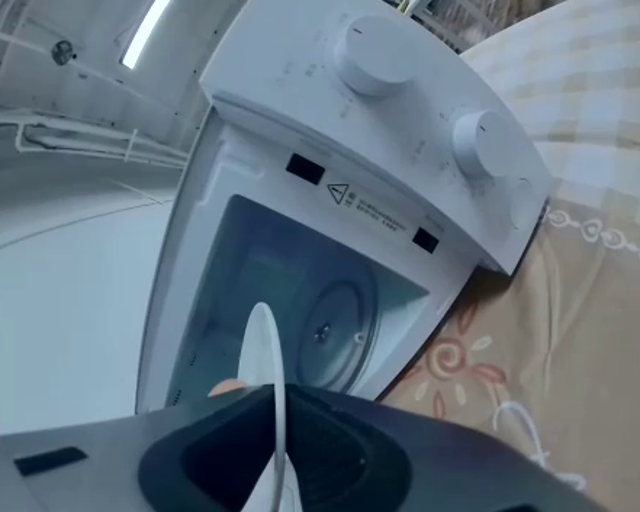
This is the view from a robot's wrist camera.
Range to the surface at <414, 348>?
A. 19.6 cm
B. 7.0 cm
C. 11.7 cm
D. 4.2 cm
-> A
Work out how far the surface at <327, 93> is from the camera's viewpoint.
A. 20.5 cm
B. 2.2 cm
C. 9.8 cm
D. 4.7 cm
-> C
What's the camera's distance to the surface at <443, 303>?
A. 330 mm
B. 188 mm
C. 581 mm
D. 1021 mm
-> B
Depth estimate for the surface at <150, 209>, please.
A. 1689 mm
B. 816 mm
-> A
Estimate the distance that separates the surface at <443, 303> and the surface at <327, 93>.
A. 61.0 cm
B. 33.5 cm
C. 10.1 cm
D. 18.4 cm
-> D
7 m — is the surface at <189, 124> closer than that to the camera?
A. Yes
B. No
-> A
